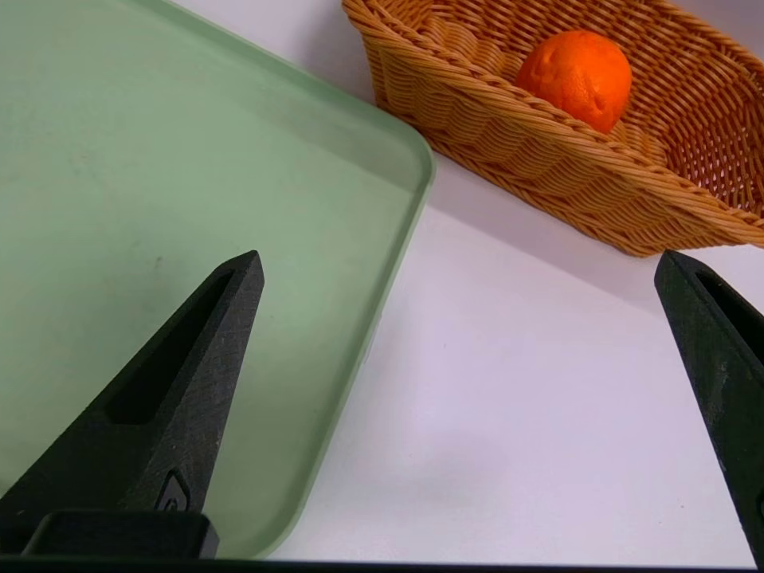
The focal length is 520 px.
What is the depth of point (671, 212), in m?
0.29
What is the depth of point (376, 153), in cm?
32.5
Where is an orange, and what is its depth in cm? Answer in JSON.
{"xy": [577, 72], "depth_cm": 30.8}
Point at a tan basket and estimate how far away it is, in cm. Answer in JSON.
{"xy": [675, 183], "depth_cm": 27.5}
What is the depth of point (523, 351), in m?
0.30
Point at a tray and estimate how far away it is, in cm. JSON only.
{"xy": [127, 151], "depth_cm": 26.9}
